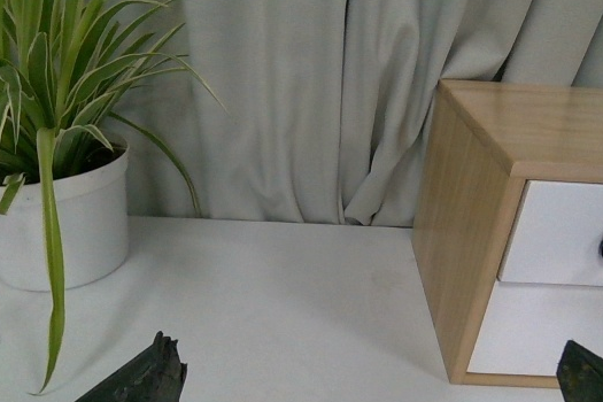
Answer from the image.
* **the drawer at [566, 217] left-right offset from the gripper axis:** 15.4 cm right
* **gripper approach offset of the drawer at [566, 217]:** 20.2 cm
